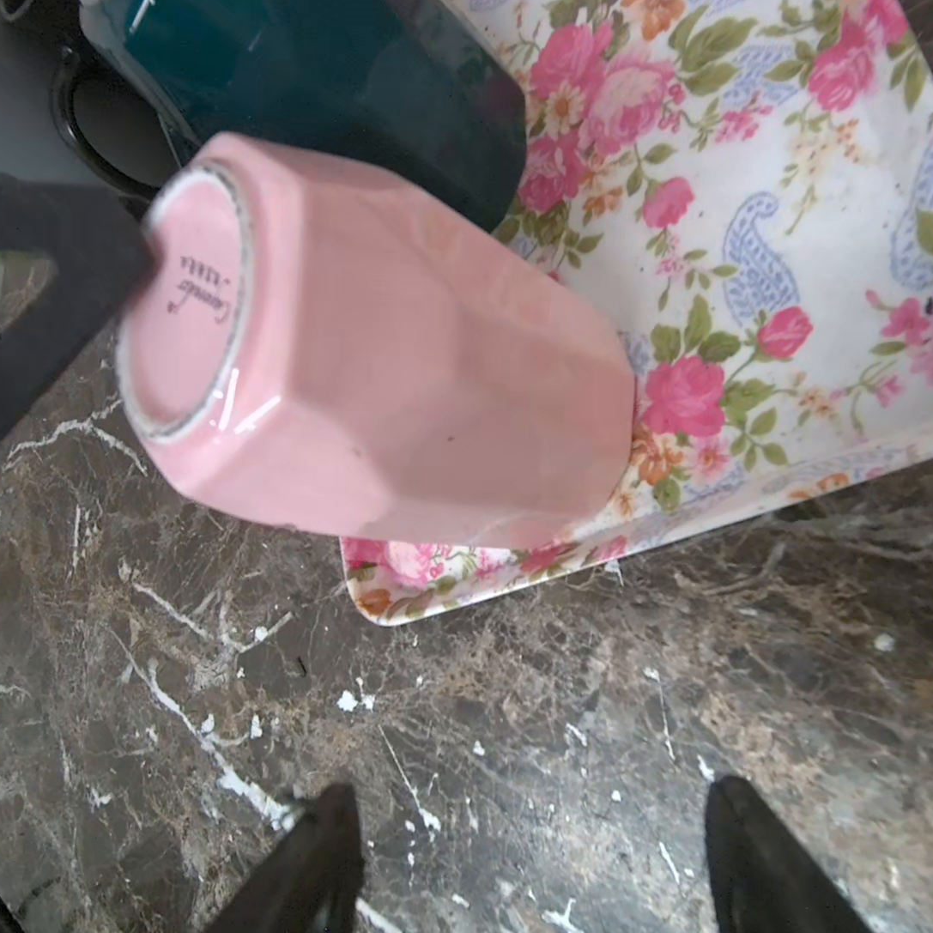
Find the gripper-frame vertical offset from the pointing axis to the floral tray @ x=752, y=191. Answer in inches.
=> 3.3 up
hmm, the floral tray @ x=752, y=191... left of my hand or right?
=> right
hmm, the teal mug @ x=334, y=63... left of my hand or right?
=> left
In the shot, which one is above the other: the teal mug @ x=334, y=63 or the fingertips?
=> The teal mug @ x=334, y=63
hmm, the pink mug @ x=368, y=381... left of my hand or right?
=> left
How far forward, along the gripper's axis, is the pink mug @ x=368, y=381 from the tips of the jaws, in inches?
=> 1.6
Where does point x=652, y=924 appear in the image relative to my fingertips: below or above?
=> Below
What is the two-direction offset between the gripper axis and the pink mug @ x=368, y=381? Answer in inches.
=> 1.2 left / 2.2 up
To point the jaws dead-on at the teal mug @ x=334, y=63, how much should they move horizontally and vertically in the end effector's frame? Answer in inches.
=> 2.0 left / 4.4 up
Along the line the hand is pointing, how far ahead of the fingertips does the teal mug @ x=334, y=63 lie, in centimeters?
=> 12.0
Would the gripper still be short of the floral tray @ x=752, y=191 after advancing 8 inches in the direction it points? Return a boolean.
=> False
